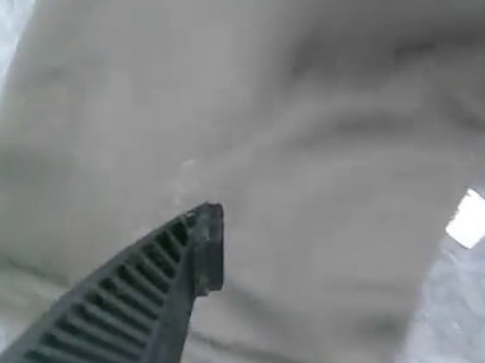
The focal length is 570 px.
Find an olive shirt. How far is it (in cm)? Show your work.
Pixel: (265, 66)
Edge pixels: (26, 30), (461, 194)
Size in pixels = √((461 − 26)² + (194 − 30)²) = 465 px
Real size ≈ 15.9 cm
Depth = focal length × real size / size in pixels = 570 × 15.9 / 465 = 19.5 cm
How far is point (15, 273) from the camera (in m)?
0.22
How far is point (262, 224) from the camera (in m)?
0.20
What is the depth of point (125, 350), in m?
0.09
